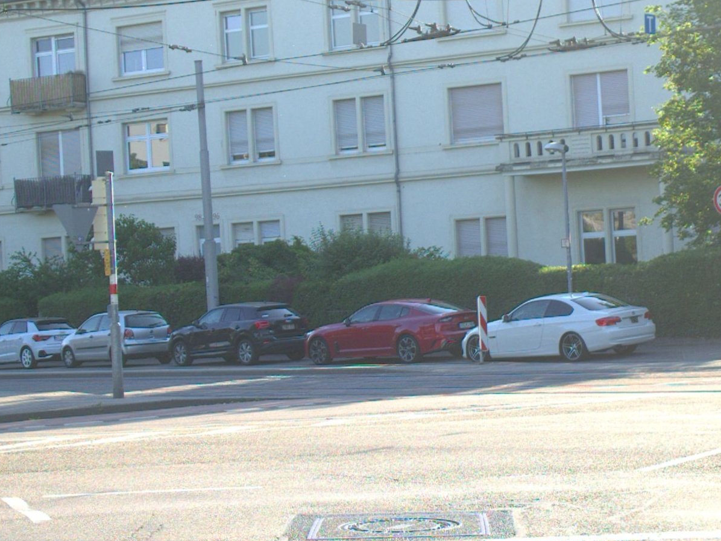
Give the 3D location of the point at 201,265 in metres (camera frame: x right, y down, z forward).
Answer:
(-5.24, -0.15, 68.04)

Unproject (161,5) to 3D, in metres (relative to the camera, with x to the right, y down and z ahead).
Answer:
(-7.18, -9.47, 74.51)

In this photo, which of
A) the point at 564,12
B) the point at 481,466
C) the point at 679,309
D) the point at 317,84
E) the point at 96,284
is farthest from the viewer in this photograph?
the point at 317,84

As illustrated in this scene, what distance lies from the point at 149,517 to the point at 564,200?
54658 mm

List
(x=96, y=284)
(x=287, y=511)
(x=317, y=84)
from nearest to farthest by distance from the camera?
(x=287, y=511), (x=96, y=284), (x=317, y=84)

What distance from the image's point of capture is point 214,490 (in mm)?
14450

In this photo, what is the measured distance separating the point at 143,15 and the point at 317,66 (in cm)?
770

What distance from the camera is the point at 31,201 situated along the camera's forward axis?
255ft

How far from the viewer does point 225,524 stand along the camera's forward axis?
1231 centimetres

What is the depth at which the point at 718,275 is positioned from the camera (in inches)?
1723

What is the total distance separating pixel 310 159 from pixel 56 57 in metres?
12.0

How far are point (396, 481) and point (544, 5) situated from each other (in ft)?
176

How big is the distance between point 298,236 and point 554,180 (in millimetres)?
10061

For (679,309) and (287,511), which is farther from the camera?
(679,309)

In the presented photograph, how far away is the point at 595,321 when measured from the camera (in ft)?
138

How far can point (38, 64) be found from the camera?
254 ft

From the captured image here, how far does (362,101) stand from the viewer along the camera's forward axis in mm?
70620

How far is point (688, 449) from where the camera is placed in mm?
16129

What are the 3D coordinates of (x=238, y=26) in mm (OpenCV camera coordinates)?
(-4299, -8569, 73017)

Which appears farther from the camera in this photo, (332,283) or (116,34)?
(116,34)

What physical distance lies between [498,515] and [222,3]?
62073 millimetres

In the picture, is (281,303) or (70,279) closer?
(281,303)

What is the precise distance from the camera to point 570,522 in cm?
1198
